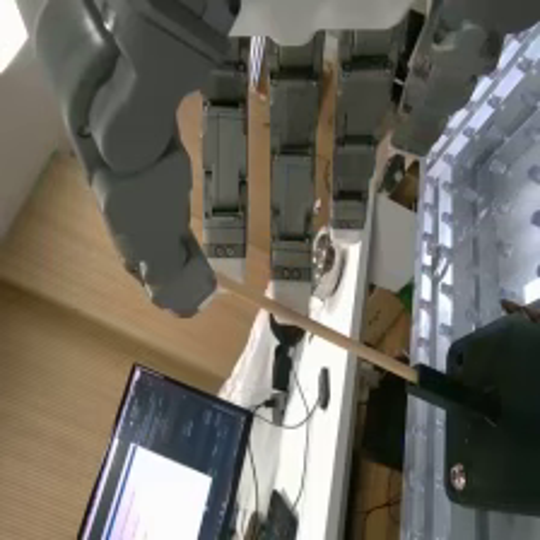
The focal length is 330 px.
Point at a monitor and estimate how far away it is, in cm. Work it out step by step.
Pixel: (172, 461)
Edges: (107, 452), (236, 494)
Span in pixels = √((236 - 107)² + (494 - 452)²) = 136 px
True span ≈ 31.9 cm
Depth = focal length × true span / span in pixels = 330 × 31.9 / 136 = 77.4 cm
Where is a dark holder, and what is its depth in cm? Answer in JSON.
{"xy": [488, 391], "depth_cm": 17.1}
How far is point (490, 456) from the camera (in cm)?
16.1
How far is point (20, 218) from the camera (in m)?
2.51
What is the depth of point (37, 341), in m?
2.37
